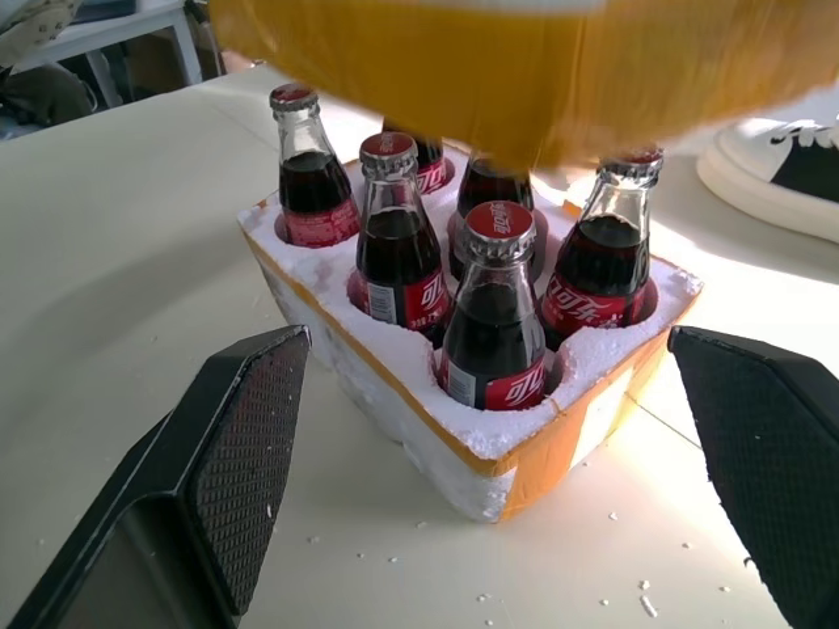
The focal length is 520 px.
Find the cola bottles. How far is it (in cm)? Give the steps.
Pixel: (497, 308)
Edge pixels: (490, 202), (490, 409)
Size in pixels = 409 − 202 = 207 px
Actual size ≈ 8.7 cm
Distance from the camera = focal length × actual size / size in pixels = 520 × 8.7 / 207 = 21.9 cm
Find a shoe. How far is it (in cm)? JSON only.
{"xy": [774, 163], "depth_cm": 41.7}
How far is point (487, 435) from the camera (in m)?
0.21
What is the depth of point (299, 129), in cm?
29.0
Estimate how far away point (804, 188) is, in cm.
40.3
